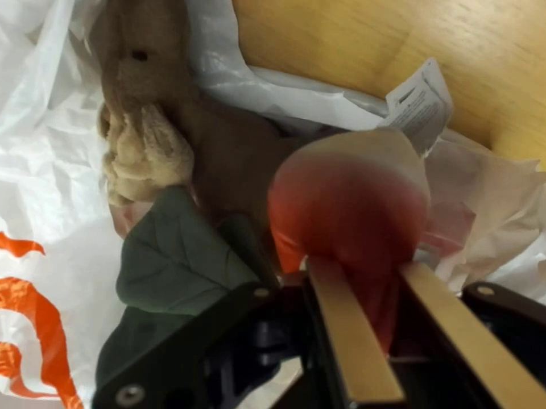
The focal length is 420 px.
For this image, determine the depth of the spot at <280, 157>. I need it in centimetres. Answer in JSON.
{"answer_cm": 23.5}
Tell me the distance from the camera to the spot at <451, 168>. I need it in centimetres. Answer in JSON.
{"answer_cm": 23.4}
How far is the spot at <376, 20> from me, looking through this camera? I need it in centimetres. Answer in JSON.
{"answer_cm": 22.6}
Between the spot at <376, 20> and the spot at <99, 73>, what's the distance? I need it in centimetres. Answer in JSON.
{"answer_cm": 14.8}
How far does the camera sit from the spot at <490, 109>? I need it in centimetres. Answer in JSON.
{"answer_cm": 25.4}
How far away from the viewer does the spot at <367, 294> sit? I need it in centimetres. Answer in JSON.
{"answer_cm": 13.1}
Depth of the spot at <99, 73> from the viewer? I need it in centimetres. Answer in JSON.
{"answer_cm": 21.1}
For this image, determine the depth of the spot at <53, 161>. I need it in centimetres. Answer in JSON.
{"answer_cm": 23.3}
